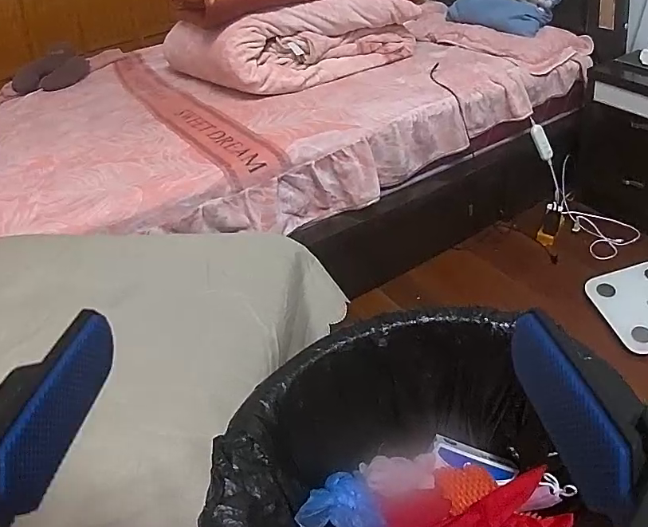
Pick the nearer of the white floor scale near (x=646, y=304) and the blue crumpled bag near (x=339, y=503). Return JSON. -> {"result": "blue crumpled bag"}
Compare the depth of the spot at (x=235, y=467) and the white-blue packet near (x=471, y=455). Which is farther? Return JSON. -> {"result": "white-blue packet near (x=471, y=455)"}
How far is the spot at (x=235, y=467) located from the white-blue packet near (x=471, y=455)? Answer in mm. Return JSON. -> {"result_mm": 259}
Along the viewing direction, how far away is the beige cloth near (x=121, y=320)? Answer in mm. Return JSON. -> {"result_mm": 520}
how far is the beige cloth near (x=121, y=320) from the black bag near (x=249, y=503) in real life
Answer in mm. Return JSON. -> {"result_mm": 285}
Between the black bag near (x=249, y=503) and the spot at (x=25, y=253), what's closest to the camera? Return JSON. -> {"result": "black bag near (x=249, y=503)"}
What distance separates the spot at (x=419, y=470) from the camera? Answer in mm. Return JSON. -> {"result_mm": 443}
